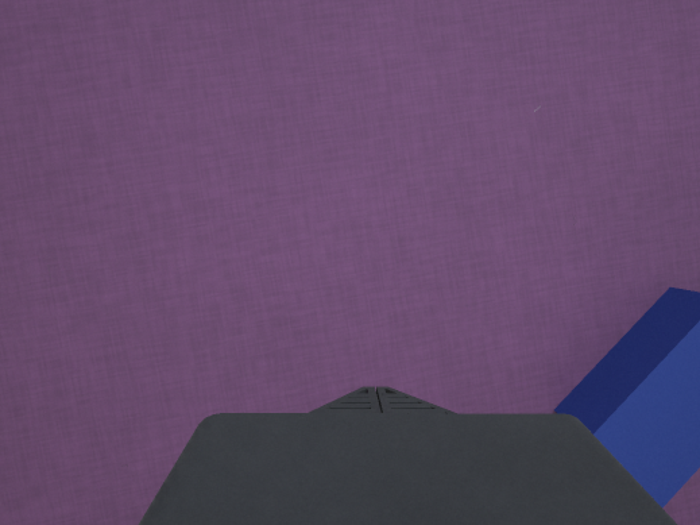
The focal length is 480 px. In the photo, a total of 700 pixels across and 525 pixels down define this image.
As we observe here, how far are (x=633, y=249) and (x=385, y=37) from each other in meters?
0.157

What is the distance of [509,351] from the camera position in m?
0.232

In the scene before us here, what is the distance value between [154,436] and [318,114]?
0.162 m

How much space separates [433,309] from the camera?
8.95 inches

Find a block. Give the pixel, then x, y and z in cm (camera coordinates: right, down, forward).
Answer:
[675, 388], at (14.0, 5.4, 20.8)

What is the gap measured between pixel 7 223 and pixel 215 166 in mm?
90

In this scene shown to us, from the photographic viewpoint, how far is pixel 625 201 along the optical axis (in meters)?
0.231

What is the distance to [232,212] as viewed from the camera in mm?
216

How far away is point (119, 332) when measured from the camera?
216 mm

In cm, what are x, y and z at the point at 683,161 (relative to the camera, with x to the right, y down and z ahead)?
(16.4, -5.0, 23.2)

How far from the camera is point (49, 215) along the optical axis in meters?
0.209

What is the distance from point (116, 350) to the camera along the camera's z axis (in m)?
0.216

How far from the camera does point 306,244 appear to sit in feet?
0.721

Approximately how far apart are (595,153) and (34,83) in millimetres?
255

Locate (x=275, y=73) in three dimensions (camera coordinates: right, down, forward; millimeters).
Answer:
(-33, -85, 212)
